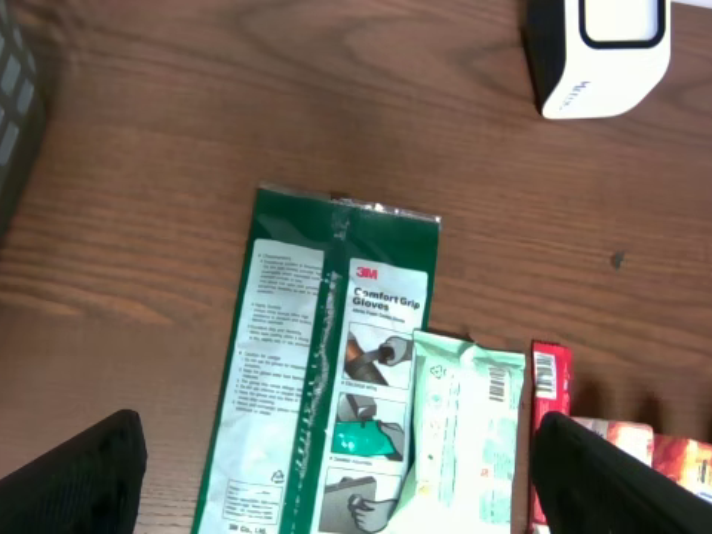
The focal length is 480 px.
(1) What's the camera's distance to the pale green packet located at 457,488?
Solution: 0.305m
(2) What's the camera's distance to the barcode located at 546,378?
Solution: 0.349m
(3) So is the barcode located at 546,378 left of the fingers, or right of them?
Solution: right
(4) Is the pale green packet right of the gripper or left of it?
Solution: right
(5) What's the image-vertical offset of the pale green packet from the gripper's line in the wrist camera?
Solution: 0.189m down
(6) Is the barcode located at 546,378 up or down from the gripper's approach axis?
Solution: down
